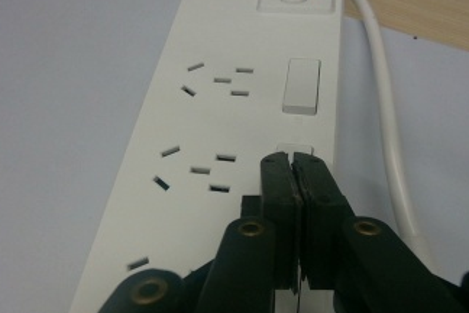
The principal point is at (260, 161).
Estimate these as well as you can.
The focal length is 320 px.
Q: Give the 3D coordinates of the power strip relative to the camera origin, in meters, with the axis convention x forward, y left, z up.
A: (0.133, 0.009, 0.024)
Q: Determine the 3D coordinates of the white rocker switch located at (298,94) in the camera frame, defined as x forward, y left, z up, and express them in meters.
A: (0.131, -0.016, 0.028)
